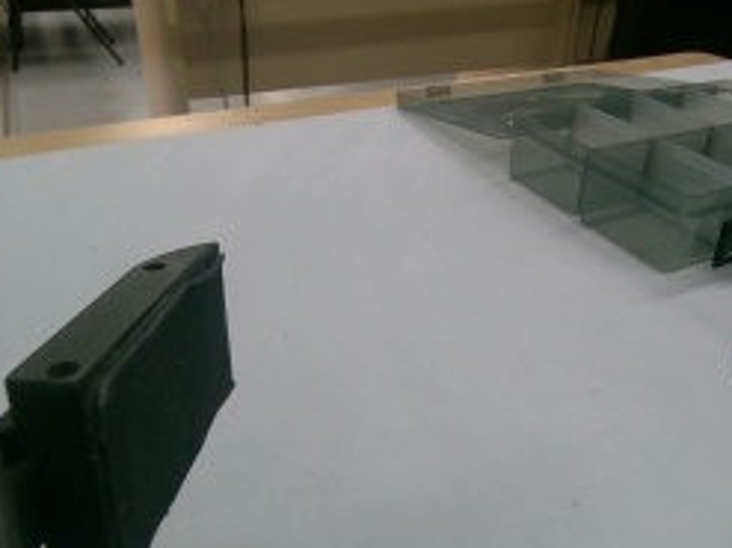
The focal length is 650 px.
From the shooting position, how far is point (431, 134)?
44.1 cm

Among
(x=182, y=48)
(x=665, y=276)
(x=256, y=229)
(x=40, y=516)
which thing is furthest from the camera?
(x=182, y=48)

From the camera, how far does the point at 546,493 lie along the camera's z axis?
7.46 inches

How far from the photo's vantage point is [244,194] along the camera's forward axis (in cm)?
36.5

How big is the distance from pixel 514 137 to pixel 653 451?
0.701 feet

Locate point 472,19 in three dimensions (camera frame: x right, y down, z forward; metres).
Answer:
(0.271, -0.644, 1.601)

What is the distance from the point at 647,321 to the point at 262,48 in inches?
56.12

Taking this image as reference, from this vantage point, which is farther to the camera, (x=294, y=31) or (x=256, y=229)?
(x=294, y=31)

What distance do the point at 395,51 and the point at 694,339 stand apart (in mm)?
1470

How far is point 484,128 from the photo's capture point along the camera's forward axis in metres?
0.406

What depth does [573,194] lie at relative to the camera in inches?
13.22

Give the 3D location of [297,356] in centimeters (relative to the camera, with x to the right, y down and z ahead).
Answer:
(-2.5, 3.1, 24.8)

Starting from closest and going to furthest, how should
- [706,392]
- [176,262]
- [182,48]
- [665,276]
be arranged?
[176,262]
[706,392]
[665,276]
[182,48]

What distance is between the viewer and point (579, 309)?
0.270 meters

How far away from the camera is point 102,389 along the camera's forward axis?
0.228 ft

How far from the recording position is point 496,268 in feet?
0.979

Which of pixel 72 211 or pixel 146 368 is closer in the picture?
pixel 146 368

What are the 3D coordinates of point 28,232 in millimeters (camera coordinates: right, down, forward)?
(-165, -20, 329)

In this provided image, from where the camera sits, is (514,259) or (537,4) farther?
(537,4)

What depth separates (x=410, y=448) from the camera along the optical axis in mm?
207

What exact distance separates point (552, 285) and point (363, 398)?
0.363 ft

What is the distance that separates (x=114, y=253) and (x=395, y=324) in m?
0.143

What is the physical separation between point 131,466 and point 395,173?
12.86 inches
